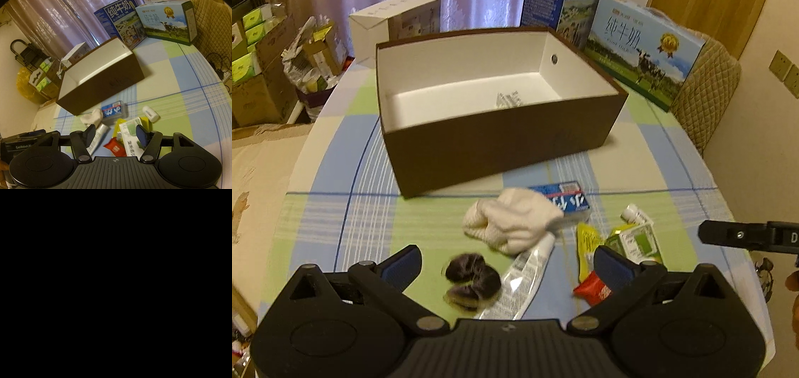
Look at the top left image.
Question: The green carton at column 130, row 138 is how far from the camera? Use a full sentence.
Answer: The z-distance from the camera to the green carton at column 130, row 138 is 24.1 cm.

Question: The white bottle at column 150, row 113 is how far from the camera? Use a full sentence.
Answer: The z-distance from the camera to the white bottle at column 150, row 113 is 27.7 cm.

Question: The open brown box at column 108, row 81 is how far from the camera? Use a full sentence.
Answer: The z-distance from the camera to the open brown box at column 108, row 81 is 36.3 cm.

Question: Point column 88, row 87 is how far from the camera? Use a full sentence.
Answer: The z-distance from the camera to point column 88, row 87 is 36.1 cm.

